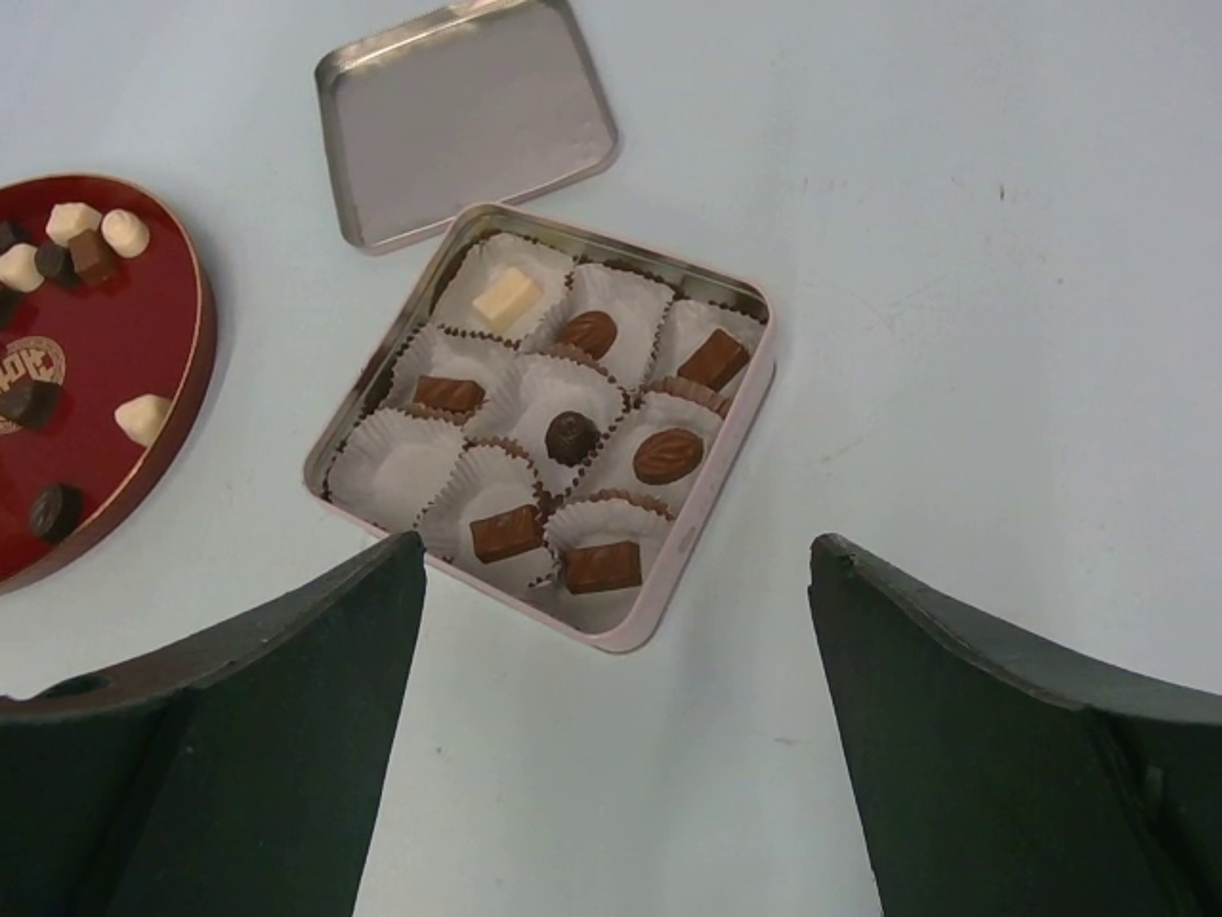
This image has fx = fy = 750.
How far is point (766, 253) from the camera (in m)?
0.41
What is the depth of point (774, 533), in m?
0.36
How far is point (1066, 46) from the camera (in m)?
0.42
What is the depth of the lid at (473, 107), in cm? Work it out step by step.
Actual size ~ 18.9 cm
Edges: (328, 162), (593, 63)
Apparent size = sqrt((593 - 328)**2 + (162 - 63)**2) = 283 px
Distance from the camera = focal length * actual size / apparent size = 750 * 18.9 / 283 = 50.1 cm
